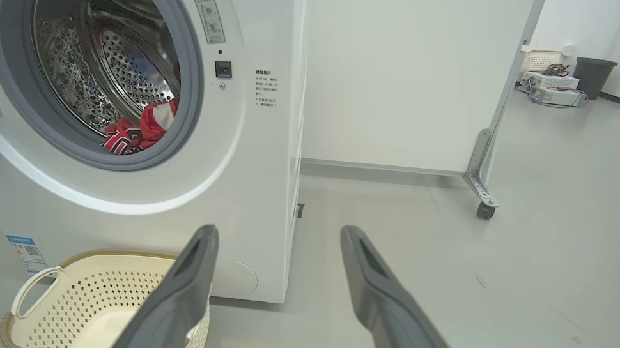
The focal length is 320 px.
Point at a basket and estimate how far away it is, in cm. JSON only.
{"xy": [61, 336], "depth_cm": 51.8}
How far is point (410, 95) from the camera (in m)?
0.900
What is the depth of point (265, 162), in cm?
44.2
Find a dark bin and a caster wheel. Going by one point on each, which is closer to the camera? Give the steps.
Dark bin: pixel (592, 71), depth ≈ 207.3 cm
Caster wheel: pixel (484, 210), depth ≈ 90.2 cm
Comparison: 90.2 < 207.3
Closer to the camera: caster wheel
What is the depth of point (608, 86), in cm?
213.2
